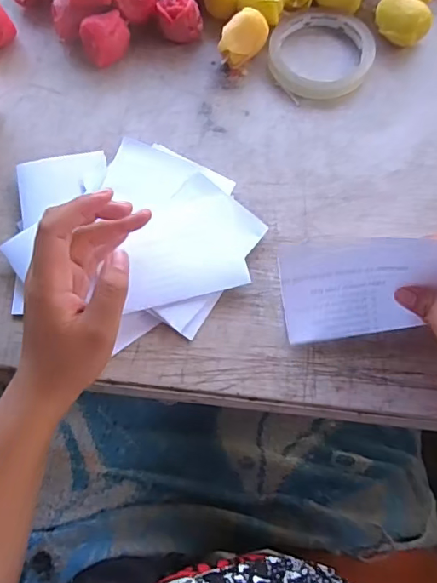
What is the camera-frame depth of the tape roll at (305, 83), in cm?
45.2
